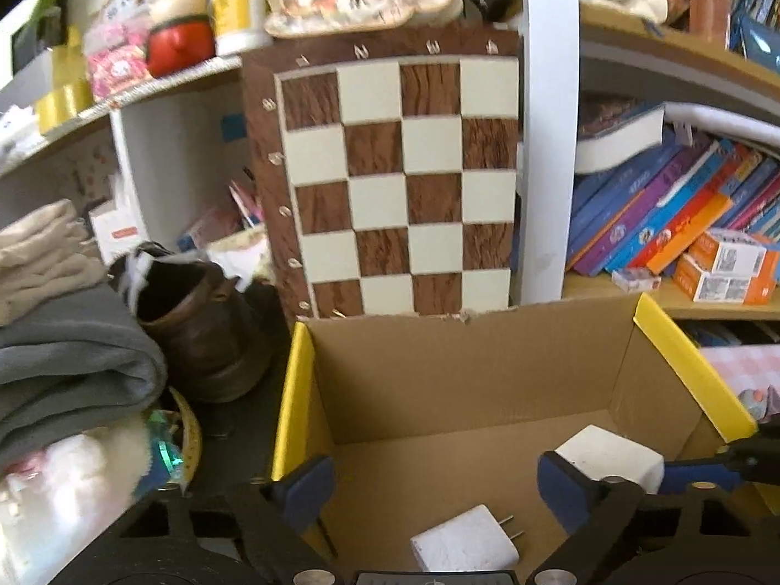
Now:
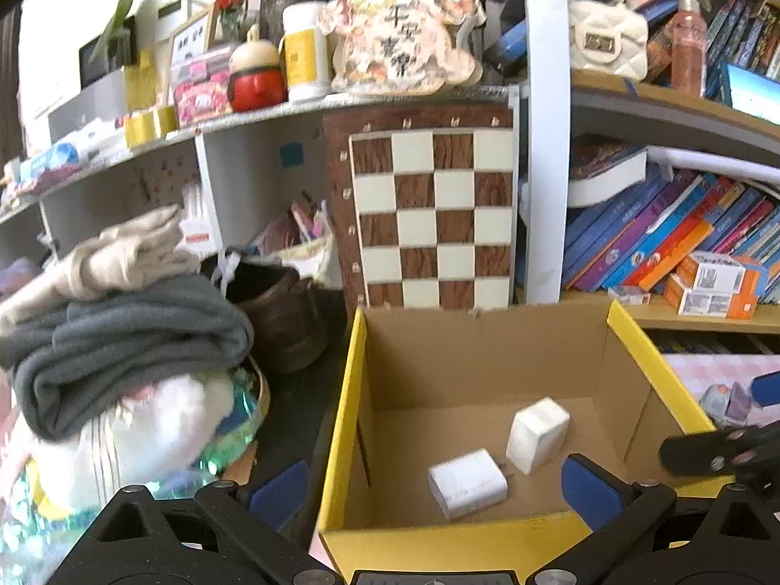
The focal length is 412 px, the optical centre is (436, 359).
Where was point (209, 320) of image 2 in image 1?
[100, 356]
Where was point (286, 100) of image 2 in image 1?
[213, 55]
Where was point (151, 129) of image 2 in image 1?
[64, 109]
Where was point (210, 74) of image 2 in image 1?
[129, 36]
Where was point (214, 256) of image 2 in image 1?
[123, 258]
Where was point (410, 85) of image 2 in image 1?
[368, 17]
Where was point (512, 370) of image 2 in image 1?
[512, 388]
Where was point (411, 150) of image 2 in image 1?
[368, 90]
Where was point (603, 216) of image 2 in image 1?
[608, 185]
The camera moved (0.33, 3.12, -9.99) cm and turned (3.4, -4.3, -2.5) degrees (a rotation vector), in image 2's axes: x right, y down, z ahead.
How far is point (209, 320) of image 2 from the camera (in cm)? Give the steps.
In image 1: (100, 356)
Lens distortion: too large to triangulate
Depth ~ 29.0 cm
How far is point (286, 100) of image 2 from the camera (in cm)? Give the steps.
In image 1: (213, 55)
Lens distortion: too large to triangulate
Depth ~ 39.6 cm
